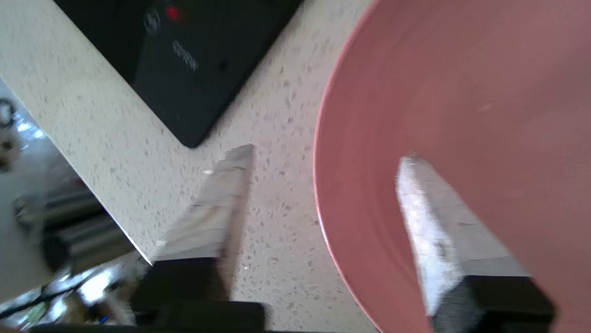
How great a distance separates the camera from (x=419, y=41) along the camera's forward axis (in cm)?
12.6

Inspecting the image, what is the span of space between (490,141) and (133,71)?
0.643 feet

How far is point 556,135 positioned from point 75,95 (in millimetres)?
281

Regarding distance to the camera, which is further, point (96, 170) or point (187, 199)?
point (96, 170)

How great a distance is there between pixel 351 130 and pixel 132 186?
163mm

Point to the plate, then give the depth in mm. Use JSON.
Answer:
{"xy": [468, 114], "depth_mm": 130}

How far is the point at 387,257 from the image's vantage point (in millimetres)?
142

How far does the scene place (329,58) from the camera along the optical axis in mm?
152

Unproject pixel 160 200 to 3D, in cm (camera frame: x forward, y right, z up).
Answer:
(21.1, -9.1, -2.3)

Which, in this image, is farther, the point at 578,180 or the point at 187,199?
the point at 187,199

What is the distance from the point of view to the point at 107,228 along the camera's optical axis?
1077mm

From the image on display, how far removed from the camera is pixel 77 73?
221mm

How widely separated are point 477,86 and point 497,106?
0.038ft

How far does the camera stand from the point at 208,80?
175mm

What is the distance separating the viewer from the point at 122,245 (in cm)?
106.3

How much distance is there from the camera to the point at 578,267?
0.125 metres

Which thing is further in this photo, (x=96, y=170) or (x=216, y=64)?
(x=96, y=170)

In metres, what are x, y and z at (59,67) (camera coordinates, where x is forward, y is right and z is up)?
(0.226, -0.169, 0.071)
